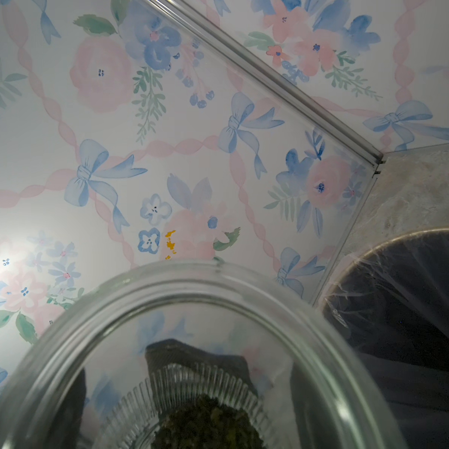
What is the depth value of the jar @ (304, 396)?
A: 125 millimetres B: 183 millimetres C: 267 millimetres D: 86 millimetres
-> D
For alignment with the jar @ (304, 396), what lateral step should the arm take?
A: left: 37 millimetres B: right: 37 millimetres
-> B
